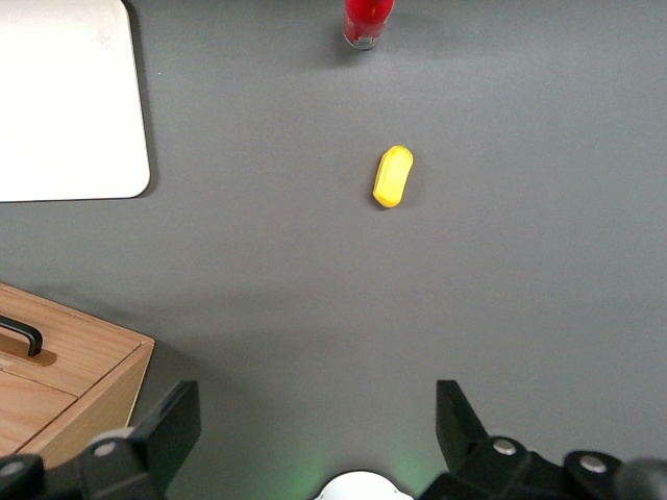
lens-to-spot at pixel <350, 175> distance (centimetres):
56.7
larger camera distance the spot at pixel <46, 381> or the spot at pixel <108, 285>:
spot at pixel <108, 285>
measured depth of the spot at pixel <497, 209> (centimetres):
58.2
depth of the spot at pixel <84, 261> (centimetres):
58.7
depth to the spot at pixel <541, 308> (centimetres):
61.8
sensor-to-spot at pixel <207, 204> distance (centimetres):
57.2
